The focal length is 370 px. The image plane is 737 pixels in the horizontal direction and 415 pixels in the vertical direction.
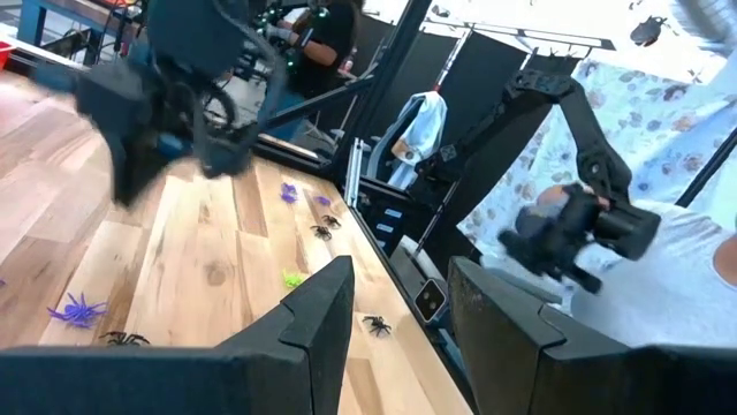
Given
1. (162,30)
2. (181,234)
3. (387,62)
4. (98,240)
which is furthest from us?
(387,62)

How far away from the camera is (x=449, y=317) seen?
18.16 inches

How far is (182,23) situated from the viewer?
242 mm

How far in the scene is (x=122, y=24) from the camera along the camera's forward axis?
1.508 m

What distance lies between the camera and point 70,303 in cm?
27.3

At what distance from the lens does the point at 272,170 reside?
722 millimetres

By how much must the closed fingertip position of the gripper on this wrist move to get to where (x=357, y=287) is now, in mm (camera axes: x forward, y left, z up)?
(375, 28, -80)

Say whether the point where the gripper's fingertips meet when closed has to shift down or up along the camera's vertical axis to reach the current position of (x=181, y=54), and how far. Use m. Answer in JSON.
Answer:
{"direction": "up", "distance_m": 0.125}

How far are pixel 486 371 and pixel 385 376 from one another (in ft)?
1.023

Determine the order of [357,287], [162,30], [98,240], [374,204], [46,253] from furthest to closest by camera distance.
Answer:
1. [374,204]
2. [357,287]
3. [98,240]
4. [46,253]
5. [162,30]

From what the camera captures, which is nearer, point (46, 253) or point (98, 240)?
point (46, 253)

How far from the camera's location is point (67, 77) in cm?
31.0

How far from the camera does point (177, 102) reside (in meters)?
0.291

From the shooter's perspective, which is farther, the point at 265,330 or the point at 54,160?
the point at 54,160

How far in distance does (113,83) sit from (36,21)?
152.9 centimetres

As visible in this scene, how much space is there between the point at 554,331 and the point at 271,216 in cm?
51.8

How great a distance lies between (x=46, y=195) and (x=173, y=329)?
0.203 m

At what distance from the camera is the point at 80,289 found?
0.287m

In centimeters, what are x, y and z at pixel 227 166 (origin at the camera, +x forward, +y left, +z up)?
(33.0, 12.7, 3.9)

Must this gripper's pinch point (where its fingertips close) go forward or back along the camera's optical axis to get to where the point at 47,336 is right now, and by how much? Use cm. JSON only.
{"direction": "forward", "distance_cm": 13.5}

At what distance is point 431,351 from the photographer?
438 millimetres

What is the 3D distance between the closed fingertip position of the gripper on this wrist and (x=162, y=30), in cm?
23.8

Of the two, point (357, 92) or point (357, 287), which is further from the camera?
point (357, 92)

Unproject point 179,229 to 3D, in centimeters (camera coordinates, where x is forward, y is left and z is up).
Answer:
(41.3, 21.4, -2.1)

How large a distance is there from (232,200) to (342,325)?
49.6cm

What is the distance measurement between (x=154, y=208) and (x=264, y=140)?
1.246 ft

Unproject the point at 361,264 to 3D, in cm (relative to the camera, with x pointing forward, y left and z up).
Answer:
(54.9, 1.5, -7.9)
